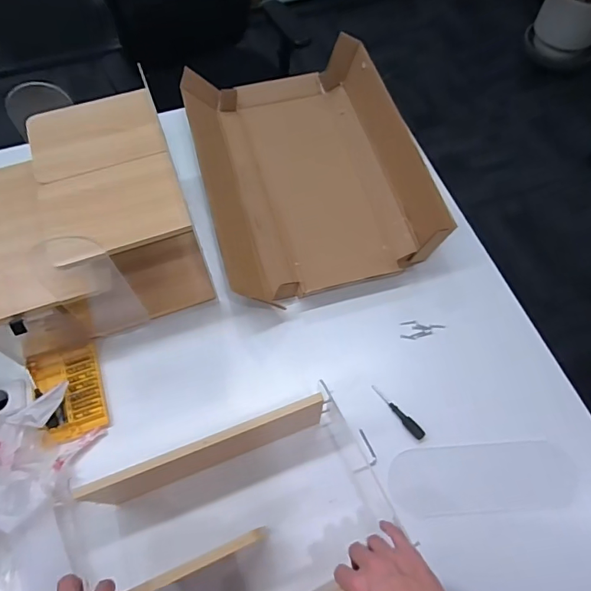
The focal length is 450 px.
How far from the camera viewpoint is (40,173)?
685 millimetres

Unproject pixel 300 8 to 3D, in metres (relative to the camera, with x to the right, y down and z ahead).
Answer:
(0.026, -1.532, 2.409)

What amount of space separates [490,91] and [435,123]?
274 millimetres

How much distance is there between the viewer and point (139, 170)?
69.8 cm

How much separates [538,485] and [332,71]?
0.942 m

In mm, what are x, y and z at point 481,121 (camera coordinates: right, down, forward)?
(844, -790, 2046)

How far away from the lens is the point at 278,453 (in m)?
0.734

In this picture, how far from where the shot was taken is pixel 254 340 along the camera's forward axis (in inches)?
32.42

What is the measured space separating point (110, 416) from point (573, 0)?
7.572 ft

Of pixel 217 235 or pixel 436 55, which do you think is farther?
pixel 436 55

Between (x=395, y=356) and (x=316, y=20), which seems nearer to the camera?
(x=395, y=356)

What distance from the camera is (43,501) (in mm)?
668

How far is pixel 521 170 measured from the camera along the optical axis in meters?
1.836

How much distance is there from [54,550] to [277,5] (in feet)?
5.257

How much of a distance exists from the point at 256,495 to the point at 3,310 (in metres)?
0.471

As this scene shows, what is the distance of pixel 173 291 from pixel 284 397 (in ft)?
0.926

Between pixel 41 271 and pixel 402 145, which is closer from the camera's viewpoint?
pixel 41 271

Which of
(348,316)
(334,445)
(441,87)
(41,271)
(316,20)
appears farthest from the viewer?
(316,20)

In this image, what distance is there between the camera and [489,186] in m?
1.858

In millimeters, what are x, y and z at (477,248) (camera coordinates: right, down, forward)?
(360, -93, 889)

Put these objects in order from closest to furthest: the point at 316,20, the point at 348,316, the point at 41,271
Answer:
the point at 41,271 → the point at 348,316 → the point at 316,20

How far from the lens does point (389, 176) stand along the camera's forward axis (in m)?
0.940

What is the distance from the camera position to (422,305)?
0.851 m
